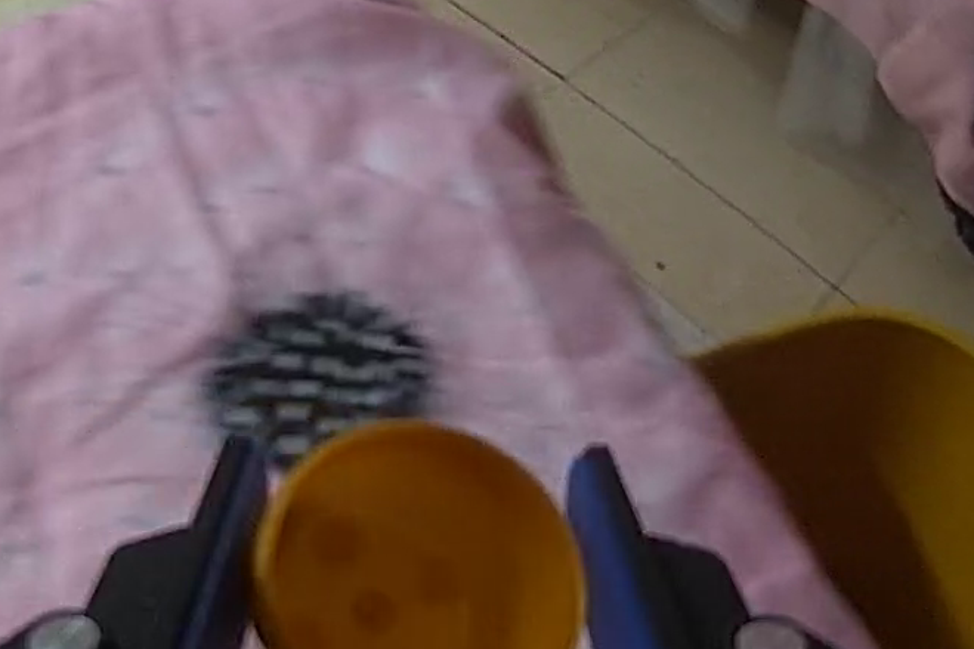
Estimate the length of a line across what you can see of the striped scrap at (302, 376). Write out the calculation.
Real size ≈ 5.2 cm
Endpoints: (210, 413), (416, 332)
Size in pixels = sqrt((416 - 210)^2 + (413 - 332)^2) = 221 px
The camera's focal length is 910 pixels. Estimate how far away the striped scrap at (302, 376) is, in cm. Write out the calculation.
Depth = focal length * real size / size in pixels = 910 * 5.2 / 221 = 21.4 cm
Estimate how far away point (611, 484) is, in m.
0.109
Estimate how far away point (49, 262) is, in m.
0.228
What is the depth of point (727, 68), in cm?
134.7
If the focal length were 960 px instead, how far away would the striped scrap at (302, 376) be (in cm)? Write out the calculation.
Depth = focal length * real size / size in pixels = 960 * 5.2 / 221 = 22.6 cm
